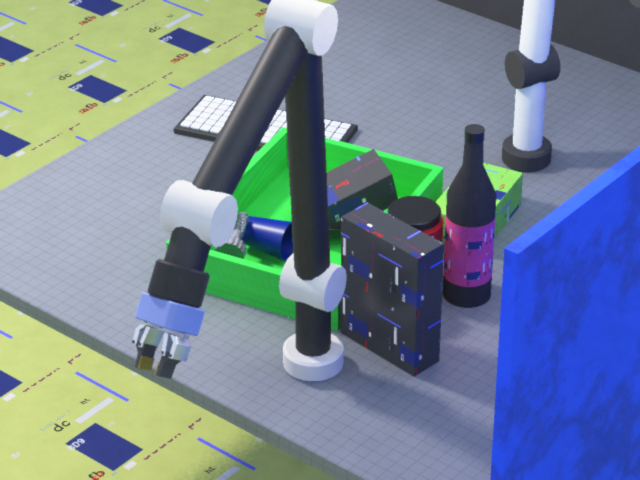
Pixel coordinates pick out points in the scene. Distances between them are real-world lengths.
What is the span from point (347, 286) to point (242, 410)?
254 mm

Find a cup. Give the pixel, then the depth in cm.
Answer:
[269,236], 319.4 cm

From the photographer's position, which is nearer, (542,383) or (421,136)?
(542,383)

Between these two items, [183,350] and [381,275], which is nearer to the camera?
[183,350]

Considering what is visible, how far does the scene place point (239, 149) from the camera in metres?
2.56

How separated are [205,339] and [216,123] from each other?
0.62 m

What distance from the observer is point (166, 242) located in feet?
10.30

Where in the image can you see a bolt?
(235, 240)

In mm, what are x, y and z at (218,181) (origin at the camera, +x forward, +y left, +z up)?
(2545, 129, 74)

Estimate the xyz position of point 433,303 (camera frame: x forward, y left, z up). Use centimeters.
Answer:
(293.1, -16.6, -9.3)

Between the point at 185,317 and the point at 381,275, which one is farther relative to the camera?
the point at 381,275

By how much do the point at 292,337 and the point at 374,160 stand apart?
0.39 m

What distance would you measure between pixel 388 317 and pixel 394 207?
20.9 centimetres

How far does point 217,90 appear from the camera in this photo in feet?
12.12

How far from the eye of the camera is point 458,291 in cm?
310.8

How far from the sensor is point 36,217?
10.951 feet

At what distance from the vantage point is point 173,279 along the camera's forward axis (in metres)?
2.52

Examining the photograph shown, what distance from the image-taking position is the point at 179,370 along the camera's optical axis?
117.66 inches

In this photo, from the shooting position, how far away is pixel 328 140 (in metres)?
3.40
